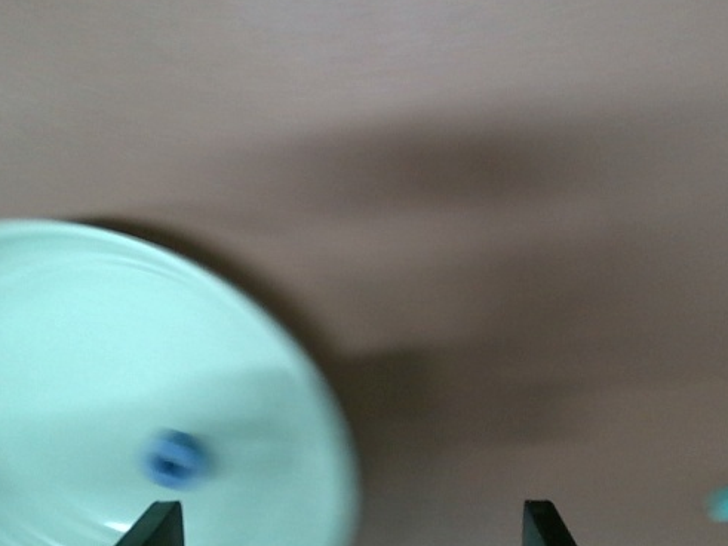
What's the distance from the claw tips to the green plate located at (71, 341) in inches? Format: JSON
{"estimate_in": 5.5}
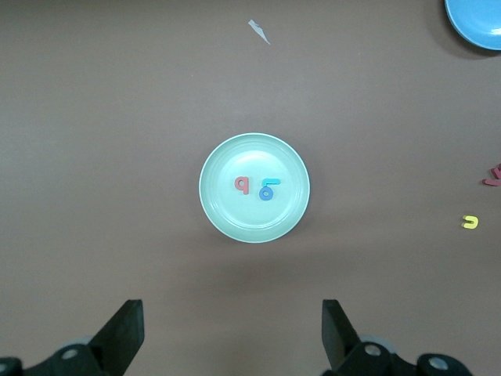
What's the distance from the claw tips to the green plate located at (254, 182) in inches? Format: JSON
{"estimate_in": 15.8}
